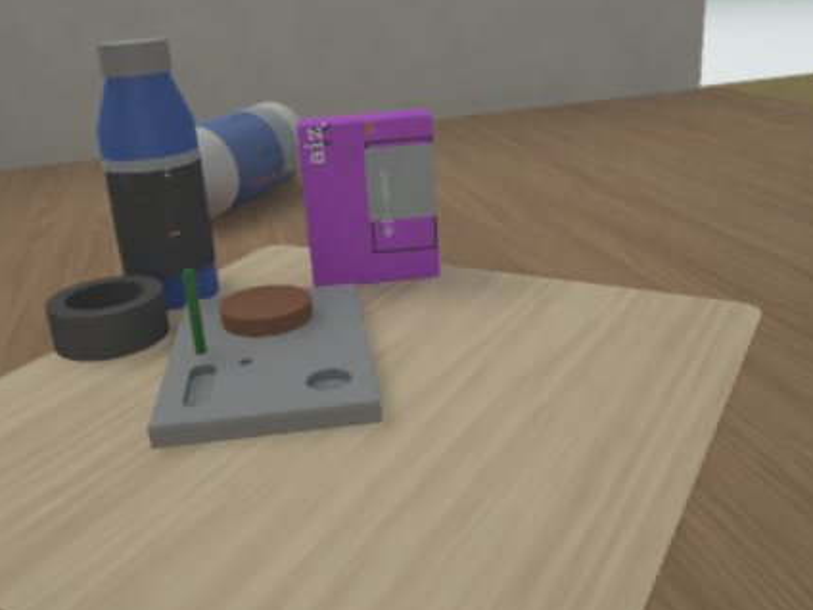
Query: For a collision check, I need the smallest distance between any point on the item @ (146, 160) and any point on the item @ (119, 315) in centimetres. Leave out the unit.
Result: 0.5
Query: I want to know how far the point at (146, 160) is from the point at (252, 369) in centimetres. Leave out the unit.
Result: 11.3
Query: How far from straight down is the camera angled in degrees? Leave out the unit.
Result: 68
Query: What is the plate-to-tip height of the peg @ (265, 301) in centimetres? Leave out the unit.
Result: 0.7
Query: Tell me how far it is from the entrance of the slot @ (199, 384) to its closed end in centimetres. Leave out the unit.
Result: 0.4
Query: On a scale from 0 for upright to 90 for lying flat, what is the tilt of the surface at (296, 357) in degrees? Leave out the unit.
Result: 90
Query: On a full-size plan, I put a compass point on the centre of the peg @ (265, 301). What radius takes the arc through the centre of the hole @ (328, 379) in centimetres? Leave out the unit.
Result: 6.4
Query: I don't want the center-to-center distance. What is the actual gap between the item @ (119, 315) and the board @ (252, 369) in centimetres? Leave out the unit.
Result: 0.7
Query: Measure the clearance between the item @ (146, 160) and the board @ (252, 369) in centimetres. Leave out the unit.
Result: 1.3
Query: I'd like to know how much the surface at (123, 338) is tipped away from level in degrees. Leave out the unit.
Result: 90
